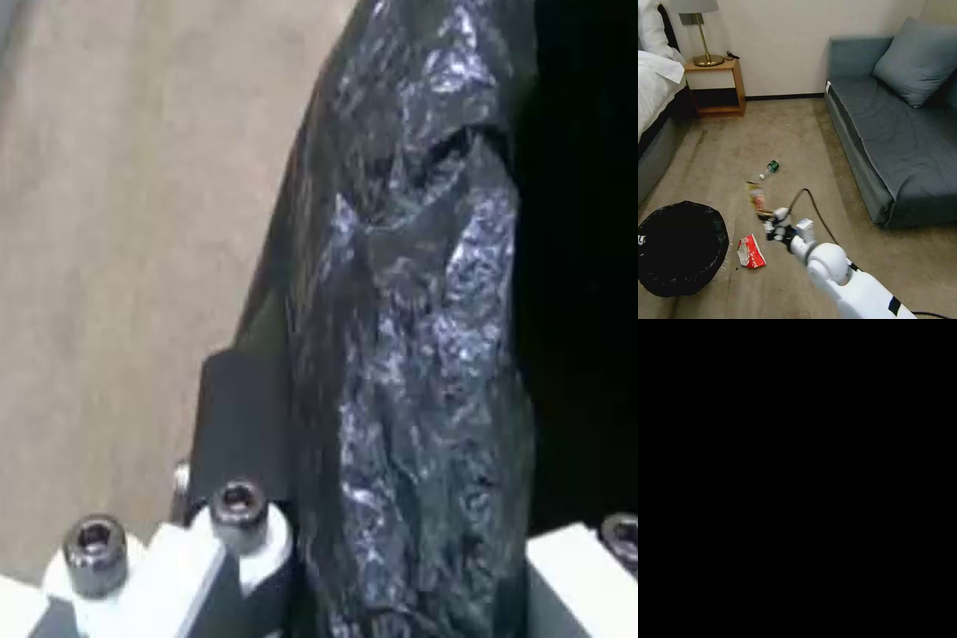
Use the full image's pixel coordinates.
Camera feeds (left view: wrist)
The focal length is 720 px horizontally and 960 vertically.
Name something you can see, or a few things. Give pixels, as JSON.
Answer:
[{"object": "crinkled black bag", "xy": [427, 234]}]

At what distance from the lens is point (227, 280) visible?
1.853 feet

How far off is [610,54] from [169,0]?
0.613 meters

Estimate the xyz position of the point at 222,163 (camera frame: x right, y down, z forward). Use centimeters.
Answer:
(-8.4, -10.0, 61.3)

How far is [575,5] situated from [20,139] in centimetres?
60.6

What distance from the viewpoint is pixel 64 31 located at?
0.709 meters

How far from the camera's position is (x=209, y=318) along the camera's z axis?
552 millimetres

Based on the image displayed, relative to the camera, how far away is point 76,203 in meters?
0.613

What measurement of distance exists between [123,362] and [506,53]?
0.466m

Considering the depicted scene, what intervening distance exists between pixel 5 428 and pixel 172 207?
0.626 feet

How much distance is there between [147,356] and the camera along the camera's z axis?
1.783 ft

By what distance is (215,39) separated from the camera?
0.679m

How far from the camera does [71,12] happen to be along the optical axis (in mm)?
719

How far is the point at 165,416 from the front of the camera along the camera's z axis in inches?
20.55

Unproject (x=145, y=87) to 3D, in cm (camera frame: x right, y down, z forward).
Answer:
(-16.4, -16.3, 66.4)
